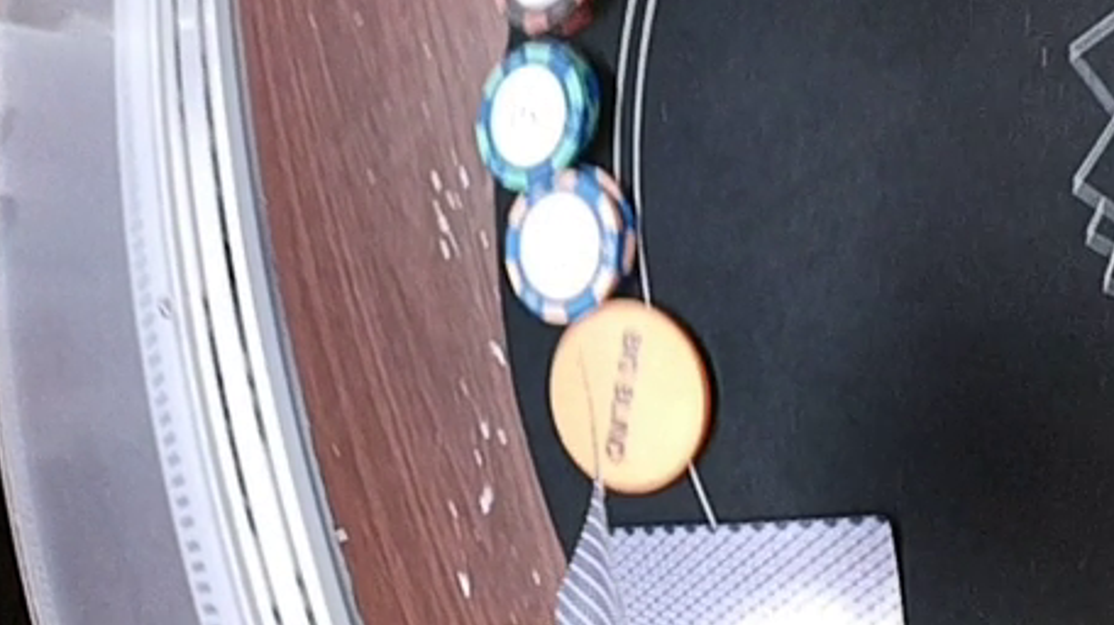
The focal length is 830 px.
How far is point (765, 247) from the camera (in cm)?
19.7
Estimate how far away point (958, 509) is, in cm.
16.9
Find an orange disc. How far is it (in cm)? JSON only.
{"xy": [626, 382], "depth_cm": 21.5}
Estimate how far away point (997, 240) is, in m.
0.165
